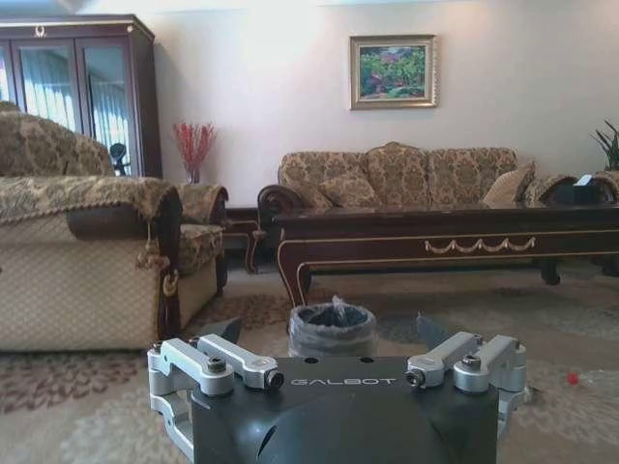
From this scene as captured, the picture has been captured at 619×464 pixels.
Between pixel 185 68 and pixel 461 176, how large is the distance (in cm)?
264.9

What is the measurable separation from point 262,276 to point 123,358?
4.530ft

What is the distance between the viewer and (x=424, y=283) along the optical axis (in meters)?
2.417

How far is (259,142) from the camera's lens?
3530mm

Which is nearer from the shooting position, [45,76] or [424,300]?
[424,300]

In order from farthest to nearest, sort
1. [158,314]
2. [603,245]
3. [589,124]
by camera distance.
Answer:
[589,124], [603,245], [158,314]

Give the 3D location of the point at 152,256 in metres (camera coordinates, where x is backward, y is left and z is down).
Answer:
(-1.226, 0.510, 0.062)

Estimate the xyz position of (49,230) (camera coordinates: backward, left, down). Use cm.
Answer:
(-121.6, 83.9, -2.3)

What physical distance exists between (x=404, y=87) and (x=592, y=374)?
2.930 m

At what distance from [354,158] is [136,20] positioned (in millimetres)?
2101

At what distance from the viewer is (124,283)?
1359 millimetres

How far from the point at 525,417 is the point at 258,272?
7.203ft

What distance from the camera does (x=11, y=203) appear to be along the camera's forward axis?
3.889 feet

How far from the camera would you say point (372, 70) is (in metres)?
3.449

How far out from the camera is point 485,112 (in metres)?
3.488

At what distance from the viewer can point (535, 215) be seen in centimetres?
151.2

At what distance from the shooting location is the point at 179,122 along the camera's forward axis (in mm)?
3513

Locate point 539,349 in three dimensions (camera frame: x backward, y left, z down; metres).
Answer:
(-1.389, -0.841, 0.412)

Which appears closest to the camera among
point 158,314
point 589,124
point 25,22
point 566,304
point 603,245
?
point 158,314

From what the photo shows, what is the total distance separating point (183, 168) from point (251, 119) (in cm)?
79.0

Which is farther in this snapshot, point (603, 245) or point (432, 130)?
point (432, 130)

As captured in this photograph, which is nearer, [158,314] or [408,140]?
[158,314]

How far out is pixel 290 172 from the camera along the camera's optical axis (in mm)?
3254
